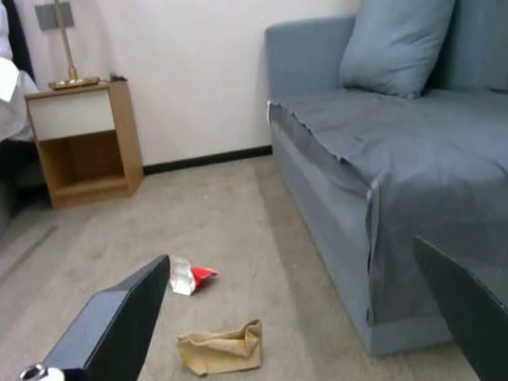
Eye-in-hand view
Input: Can you estimate how long the brown paper bag is? Use a full sentence.
Output: At full length, the brown paper bag measures close to 6.7 in.
